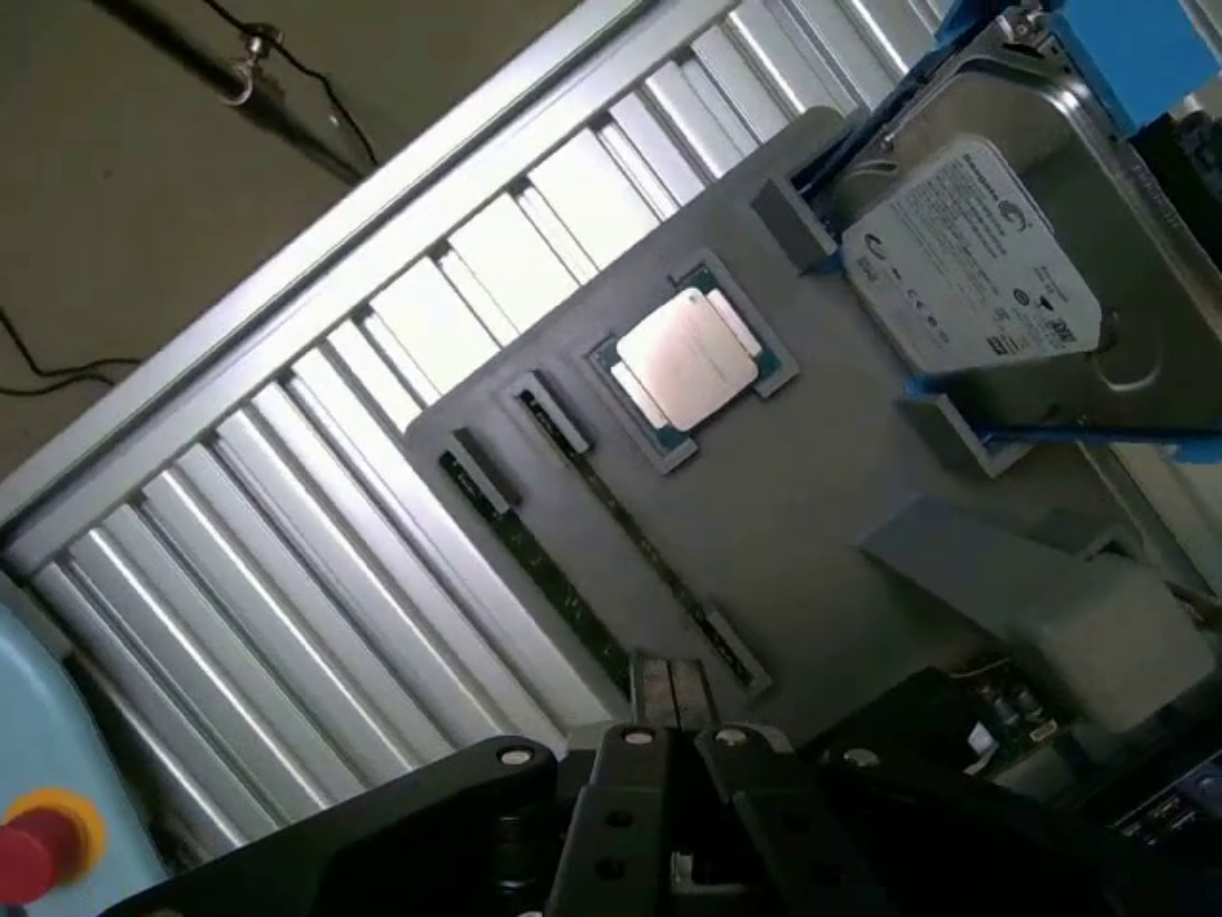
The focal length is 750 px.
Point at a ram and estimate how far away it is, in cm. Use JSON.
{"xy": [646, 547], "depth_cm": 29.2}
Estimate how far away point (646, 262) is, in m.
0.284
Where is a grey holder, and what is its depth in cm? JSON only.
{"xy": [800, 495], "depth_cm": 29.0}
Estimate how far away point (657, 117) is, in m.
0.287
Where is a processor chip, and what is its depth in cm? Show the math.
Location: (682, 358)
Opposite edges: (634, 400), (729, 329)
Span in the image = √((729 − 634)² + (400 − 329)²) = 119 px
True span ≈ 4.3 cm
Distance from the camera = focal length × true span ÷ span in the image = 750 × 4.3 ÷ 119 = 27.1 cm
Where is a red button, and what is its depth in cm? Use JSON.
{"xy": [37, 853], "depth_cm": 25.7}
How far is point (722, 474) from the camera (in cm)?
29.0
